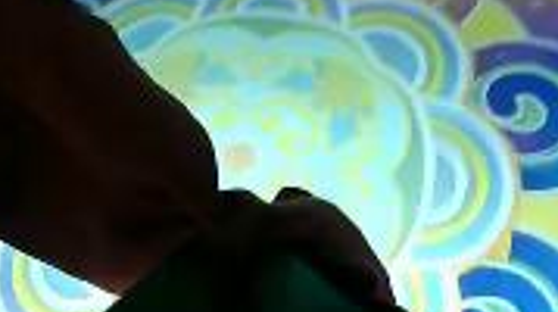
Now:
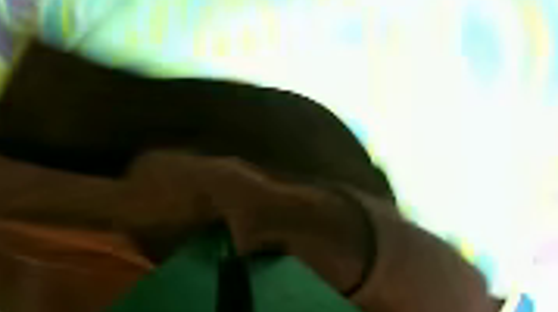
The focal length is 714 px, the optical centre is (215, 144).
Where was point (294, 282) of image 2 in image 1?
on the gripper
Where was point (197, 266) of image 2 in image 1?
on the gripper
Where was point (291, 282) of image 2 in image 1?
on the gripper
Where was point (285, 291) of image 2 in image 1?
on the gripper
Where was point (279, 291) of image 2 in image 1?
on the gripper
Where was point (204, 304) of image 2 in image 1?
on the gripper
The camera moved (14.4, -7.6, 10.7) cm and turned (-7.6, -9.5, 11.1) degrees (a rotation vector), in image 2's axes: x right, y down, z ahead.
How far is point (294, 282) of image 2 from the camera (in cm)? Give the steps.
Match in image 1: it moves with the camera, so can't triangulate
Depth by eye ≈ 13.0 cm
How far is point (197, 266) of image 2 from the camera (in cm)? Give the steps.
Match in image 1: it moves with the camera, so can't triangulate
Depth by eye ≈ 13.7 cm
